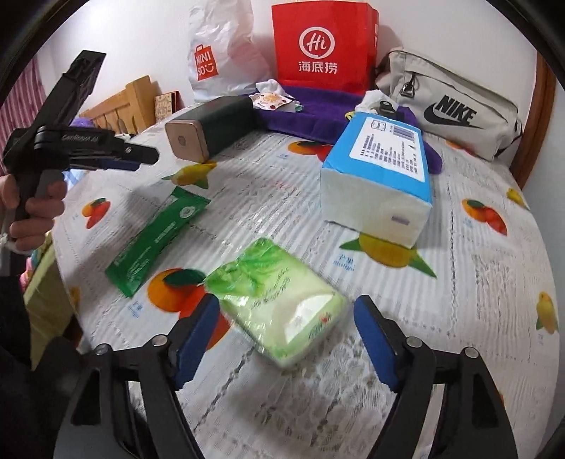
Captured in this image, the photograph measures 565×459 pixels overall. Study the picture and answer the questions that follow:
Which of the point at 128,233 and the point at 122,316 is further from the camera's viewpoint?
the point at 128,233

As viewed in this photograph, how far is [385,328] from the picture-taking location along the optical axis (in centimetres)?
7.9

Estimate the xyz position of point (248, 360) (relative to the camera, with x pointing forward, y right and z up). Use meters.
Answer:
(0.118, -0.024, -0.074)

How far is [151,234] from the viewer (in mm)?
182

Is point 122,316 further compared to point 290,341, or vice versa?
point 122,316

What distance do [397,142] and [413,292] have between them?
13.9 centimetres

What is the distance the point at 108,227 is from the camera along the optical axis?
0.20 meters

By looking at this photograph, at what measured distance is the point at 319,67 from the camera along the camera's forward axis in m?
0.38

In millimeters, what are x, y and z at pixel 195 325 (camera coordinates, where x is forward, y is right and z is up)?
(82, -39, -36)

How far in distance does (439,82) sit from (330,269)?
17.83 inches

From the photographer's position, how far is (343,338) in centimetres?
12.5

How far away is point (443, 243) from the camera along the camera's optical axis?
0.17 meters

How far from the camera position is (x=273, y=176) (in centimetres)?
24.0

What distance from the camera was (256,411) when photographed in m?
0.10

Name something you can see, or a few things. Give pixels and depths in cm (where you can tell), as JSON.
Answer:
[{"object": "purple towel", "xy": [317, 113]}, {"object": "light green tissue pack", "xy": [282, 303], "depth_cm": 11.9}, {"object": "gold lid", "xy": [186, 141], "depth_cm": 25.5}, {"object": "dark green flat packet", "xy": [159, 236], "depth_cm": 18.1}]

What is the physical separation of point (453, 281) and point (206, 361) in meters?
0.20

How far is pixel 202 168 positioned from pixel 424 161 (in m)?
0.26
